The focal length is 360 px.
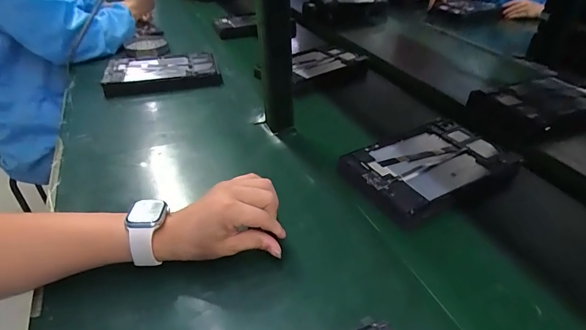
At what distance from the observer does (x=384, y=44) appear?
1356 millimetres

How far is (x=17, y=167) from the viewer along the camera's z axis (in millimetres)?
982

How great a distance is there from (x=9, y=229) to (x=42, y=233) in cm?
2.8

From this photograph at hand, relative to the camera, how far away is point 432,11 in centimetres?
127.0

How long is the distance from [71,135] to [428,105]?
0.679 meters

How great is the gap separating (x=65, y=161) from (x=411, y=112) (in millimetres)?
639

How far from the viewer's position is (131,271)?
0.409 meters

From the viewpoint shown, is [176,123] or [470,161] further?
[176,123]

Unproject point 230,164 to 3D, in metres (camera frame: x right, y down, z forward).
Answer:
(-0.100, 0.000, 0.580)

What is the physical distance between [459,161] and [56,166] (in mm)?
617

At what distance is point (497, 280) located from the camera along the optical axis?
0.414m

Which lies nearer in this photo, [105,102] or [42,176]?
[105,102]

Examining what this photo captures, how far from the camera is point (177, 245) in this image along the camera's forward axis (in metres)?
0.386

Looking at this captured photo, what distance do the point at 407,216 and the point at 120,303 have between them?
0.348 m

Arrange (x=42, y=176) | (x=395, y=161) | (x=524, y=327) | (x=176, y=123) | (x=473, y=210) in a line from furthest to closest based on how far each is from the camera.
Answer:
1. (x=42, y=176)
2. (x=176, y=123)
3. (x=395, y=161)
4. (x=473, y=210)
5. (x=524, y=327)

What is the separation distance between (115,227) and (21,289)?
0.110 metres

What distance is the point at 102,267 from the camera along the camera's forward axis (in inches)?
15.89

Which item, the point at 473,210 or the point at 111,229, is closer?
the point at 111,229

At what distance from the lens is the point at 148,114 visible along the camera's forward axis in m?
0.705

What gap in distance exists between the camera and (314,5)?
1.239m

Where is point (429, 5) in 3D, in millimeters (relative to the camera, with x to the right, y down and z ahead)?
(474, -555, 1266)

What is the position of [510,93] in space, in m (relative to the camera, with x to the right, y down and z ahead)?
(0.437, -0.144, 0.733)

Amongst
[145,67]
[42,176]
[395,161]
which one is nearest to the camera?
[395,161]
